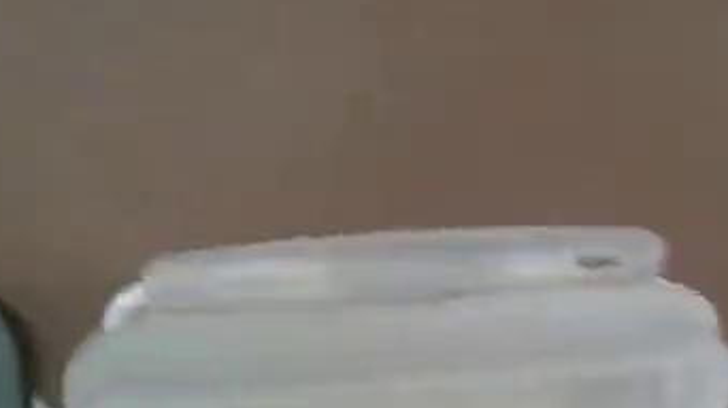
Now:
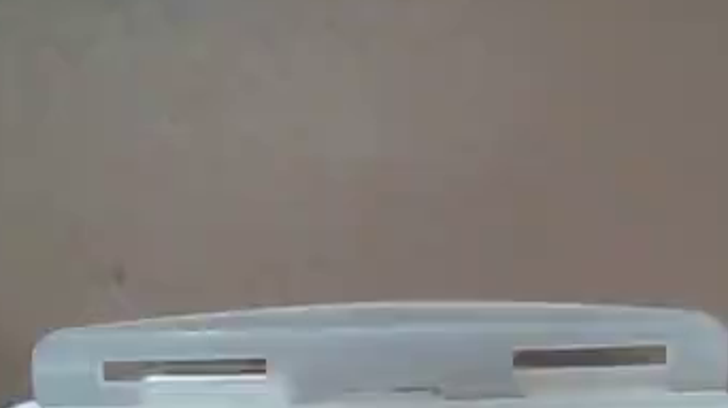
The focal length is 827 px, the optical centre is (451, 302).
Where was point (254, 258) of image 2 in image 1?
[248, 180]
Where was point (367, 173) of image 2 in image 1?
[333, 112]
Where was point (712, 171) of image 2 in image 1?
[588, 108]
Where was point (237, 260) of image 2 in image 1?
[235, 182]
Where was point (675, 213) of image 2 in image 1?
[563, 140]
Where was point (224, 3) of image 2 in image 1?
out of view
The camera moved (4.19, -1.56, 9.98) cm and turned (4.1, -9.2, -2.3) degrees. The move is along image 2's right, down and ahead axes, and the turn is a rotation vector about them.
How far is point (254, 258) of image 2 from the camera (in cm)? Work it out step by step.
Match in image 1: (248, 180)
Lens distortion: small
Without the rotation = (248, 180) rotated by (-4.1, 9.2, 2.3) degrees = (389, 237)
Parallax in x = 389 − 254 = 135 px
Pixels from centre = 389 − 451 = -62 px
Depth = (focal length × move right − pixels from centre × move ahead) ÷ parallax = (827 × 4.19 − (-62) × 9.98) ÷ 135 = (3465.13 − (-618.76)) ÷ 135 = 4083.89 ÷ 135 = 30.3 cm
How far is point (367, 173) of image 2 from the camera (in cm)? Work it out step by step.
Match in image 1: (333, 112)
Lens distortion: small
Without the rotation = (333, 112) rotated by (-4.1, 9.2, 2.3) degrees = (474, 173)
Parallax in x = 474 − 367 = 107 px
Pixels from centre = 474 − 451 = 23 px
Depth = (focal length × move right − pixels from centre × move ahead) ÷ parallax = (827 × 4.19 − 23 × 9.98) ÷ 107 = (3465.13 − 229.54) ÷ 107 = 3235.59 ÷ 107 = 30.2 cm
